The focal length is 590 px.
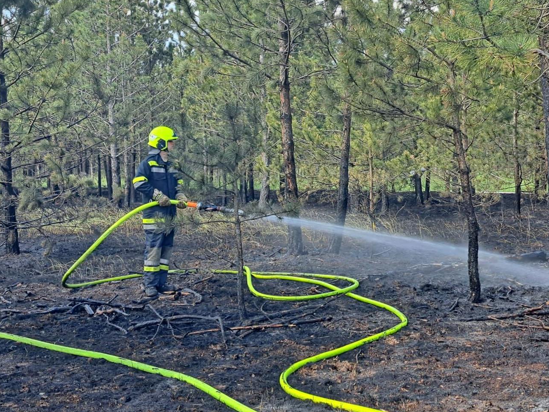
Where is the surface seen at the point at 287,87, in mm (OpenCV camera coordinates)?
(216, -2010, 10070)

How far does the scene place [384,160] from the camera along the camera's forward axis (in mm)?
14507

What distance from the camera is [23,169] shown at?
12.4 meters

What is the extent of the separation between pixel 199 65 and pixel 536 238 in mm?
8387

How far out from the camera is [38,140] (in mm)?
9925

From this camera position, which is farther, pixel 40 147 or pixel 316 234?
pixel 316 234

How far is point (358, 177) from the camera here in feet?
45.7

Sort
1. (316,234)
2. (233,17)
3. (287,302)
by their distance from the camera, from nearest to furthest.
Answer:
(287,302) → (233,17) → (316,234)

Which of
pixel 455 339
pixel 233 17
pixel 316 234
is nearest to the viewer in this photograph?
pixel 455 339

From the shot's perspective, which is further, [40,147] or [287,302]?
[40,147]

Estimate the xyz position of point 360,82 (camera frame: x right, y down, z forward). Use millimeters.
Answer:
(959, -1373, 6565)

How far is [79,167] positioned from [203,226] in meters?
19.0

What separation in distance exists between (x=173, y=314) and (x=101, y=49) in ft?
45.0

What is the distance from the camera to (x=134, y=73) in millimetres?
18839

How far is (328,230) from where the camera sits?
11126 mm

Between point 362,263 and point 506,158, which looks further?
point 506,158

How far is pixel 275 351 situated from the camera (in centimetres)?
532

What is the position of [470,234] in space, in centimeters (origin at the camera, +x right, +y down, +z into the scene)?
(215, 31, 650)

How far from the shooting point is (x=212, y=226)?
532 inches

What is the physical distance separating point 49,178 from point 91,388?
20.6 feet

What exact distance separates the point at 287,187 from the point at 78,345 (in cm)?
501

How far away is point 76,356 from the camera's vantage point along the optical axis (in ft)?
17.2

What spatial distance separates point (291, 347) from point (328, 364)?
636mm
